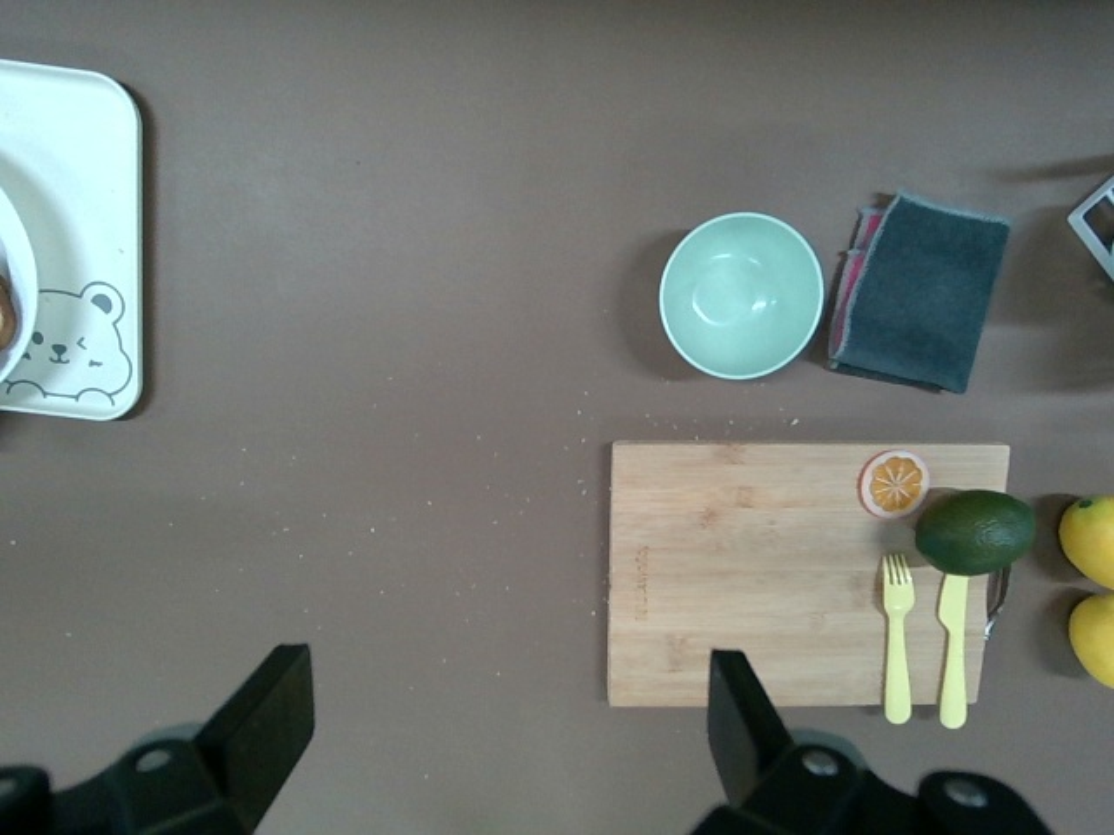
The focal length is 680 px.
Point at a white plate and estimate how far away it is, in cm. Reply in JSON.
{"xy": [72, 148], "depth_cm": 51.2}
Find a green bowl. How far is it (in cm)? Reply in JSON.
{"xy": [740, 303], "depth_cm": 52.5}
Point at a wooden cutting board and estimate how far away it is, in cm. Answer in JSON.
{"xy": [749, 548], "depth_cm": 56.2}
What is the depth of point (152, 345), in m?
0.544
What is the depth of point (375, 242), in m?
0.530
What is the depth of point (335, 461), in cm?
56.3
